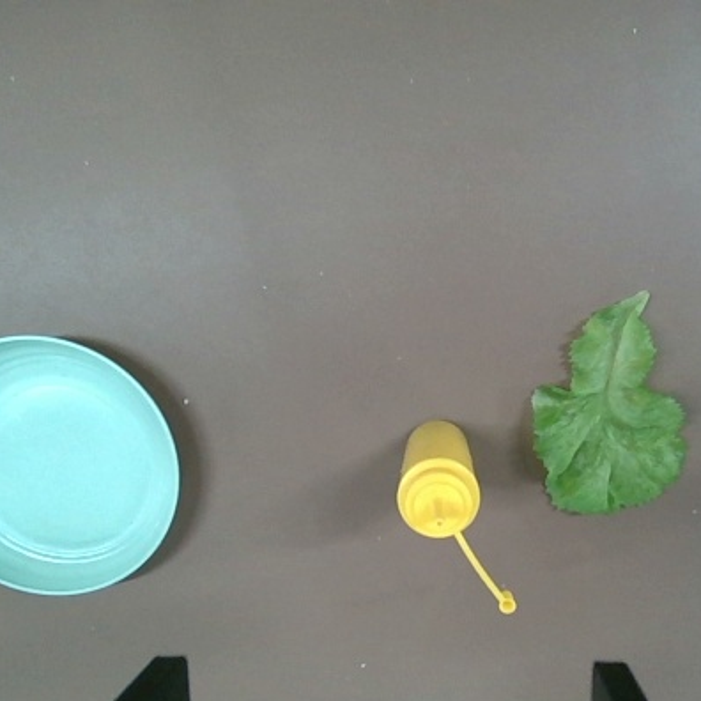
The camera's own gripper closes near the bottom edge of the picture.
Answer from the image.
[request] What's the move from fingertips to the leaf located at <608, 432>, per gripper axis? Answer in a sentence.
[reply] I'd say 140 mm to the right, 15 mm up and 357 mm forward.
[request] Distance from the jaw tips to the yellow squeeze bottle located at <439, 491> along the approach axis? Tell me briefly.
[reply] About 219 mm.
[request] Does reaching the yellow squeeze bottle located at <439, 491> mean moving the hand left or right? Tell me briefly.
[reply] Right, as far as I can tell.
